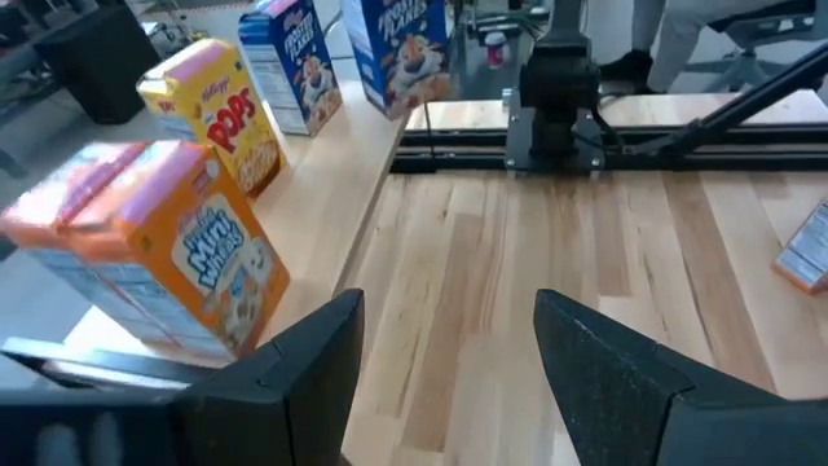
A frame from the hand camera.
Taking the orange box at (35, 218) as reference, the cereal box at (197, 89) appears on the right side in the photo.
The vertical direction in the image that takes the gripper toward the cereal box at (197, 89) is up.
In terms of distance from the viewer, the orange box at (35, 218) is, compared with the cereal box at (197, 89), closer.
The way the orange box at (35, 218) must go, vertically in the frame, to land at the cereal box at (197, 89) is up.
